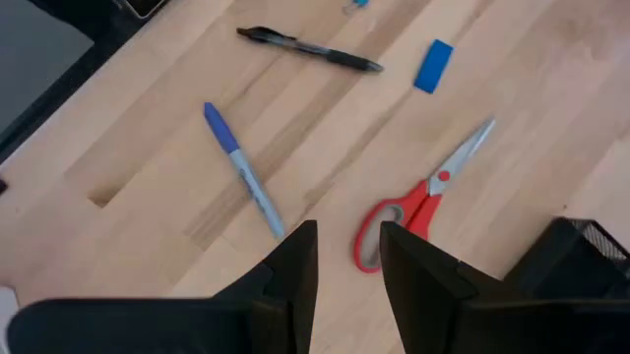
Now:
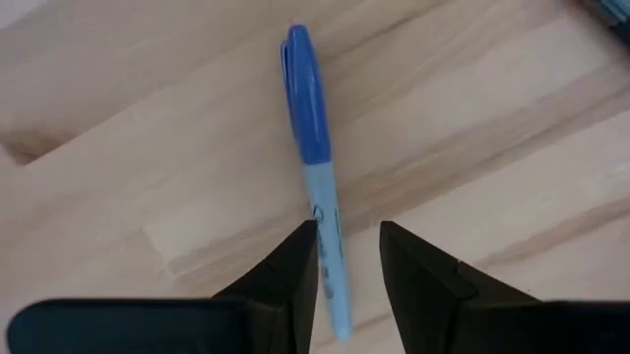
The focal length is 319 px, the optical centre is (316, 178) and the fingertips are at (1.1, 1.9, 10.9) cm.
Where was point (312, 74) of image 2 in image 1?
[220, 119]
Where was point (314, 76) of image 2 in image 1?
[221, 120]
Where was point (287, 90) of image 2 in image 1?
[211, 126]
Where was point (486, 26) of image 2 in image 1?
[281, 79]
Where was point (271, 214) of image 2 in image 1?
[224, 185]
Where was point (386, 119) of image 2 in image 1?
[259, 124]
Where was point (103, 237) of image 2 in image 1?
[147, 230]
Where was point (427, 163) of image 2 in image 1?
[285, 136]
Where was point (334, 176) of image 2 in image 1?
[244, 155]
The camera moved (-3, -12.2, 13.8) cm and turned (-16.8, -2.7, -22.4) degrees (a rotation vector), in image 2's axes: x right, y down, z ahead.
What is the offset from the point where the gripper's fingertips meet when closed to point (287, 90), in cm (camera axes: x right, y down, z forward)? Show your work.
Same point in image 1: (211, 126)
Lens distortion: small
With the camera's turn undone = (211, 126) rotated by (16.8, 2.7, 22.4) degrees = (266, -13)
Shift in y = -13 - 90 = -103 px
Pixels from centre = -13 - 178 = -191 px
Depth = (focal length * move down - pixels from centre * move ahead) / shift = (319 * (-12.2) - (-191) * 13.8) / (-103) = (-3891.8 - (-2635.8)) / (-103) = -1256 / (-103) = 12.2 cm
Right of the camera = (x - centre x) * depth / focal length = (287 - 316) * 12.2 / 319 = -1.1 cm
Down from the camera = (y - centre y) * depth / focal length = (90 - 178) * 12.2 / 319 = -3.4 cm
From the fingertips = (right, down, depth) - fingertips = (-1.1, -3.4, 12.2) - (1.1, 1.9, 10.9) = (-2.2, -5.3, 1.3) cm
Between the fingers? no
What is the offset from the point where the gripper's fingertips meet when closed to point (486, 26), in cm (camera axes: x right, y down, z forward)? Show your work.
Same point in image 1: (281, 79)
Lens distortion: small
With the camera's turn undone = (281, 79) rotated by (16.8, 2.7, 22.4) degrees = (358, -39)
Shift in x = 358 - 486 = -128 px
Pixels from centre = 358 - 316 = 42 px
Depth = (focal length * move right - pixels from centre * move ahead) / shift = (319 * (-3) - 42 * 13.8) / (-128) = (-957 - 579.6) / (-128) = -1536.6 / (-128) = 12.0 cm
Right of the camera = (x - centre x) * depth / focal length = (486 - 316) * 12.0 / 319 = 6.4 cm
Down from the camera = (y - centre y) * depth / focal length = (26 - 178) * 12.0 / 319 = -5.7 cm
From the fingertips = (right, down, depth) - fingertips = (6.4, -5.7, 12.0) - (1.1, 1.9, 10.9) = (5.3, -7.6, 1.1) cm
Between the fingers? no
